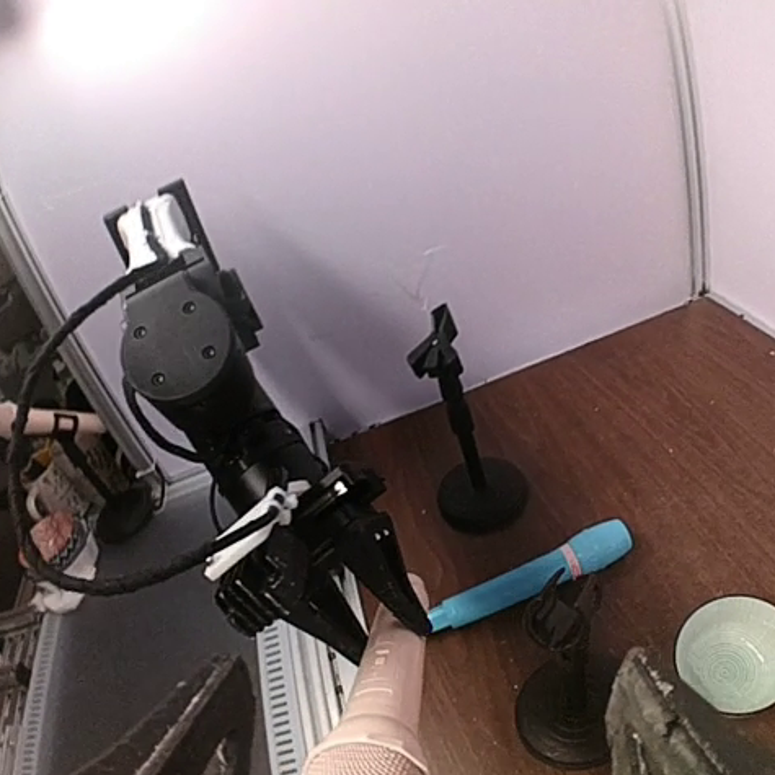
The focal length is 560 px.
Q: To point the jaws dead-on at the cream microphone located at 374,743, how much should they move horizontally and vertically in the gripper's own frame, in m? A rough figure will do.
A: 0.02 m to the left, 0.10 m down
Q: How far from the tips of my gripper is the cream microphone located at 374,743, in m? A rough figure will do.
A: 0.11 m
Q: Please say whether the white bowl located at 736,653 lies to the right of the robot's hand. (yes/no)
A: Yes
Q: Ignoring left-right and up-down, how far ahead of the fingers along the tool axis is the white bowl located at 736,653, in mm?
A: 205 mm
